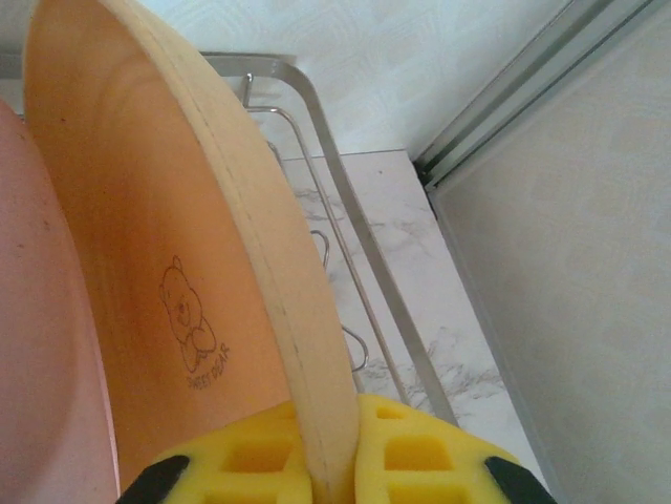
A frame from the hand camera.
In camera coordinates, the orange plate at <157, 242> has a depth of 13.1 cm.
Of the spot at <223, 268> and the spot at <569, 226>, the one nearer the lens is the spot at <223, 268>.
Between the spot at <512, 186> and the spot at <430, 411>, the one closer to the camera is the spot at <430, 411>.
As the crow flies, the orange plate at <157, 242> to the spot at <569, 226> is 32.9 cm.
